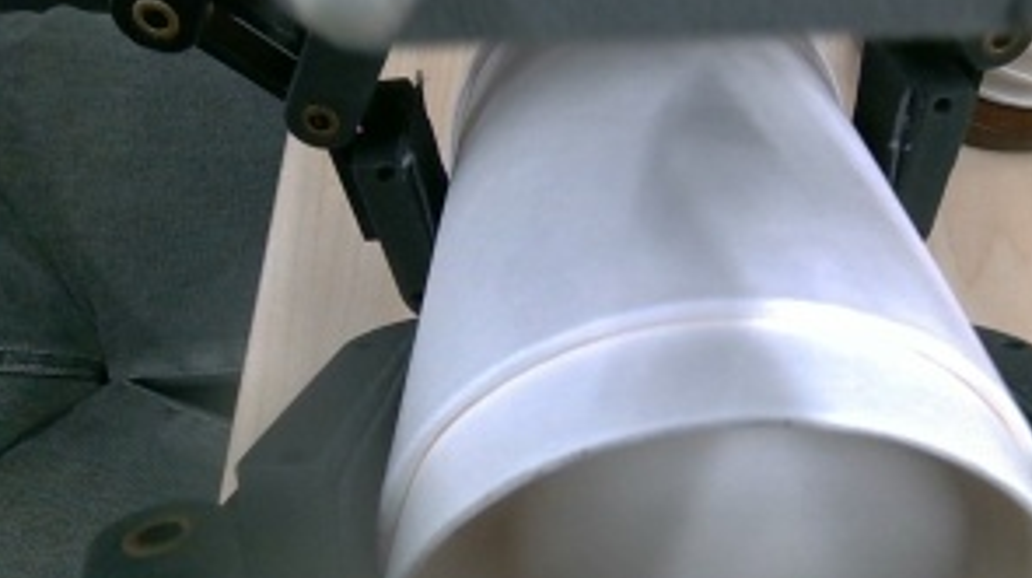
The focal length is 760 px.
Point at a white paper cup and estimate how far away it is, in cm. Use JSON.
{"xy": [729, 544], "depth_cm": 8.7}
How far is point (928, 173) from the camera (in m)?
0.127
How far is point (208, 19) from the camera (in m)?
0.108
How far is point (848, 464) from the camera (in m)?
0.083
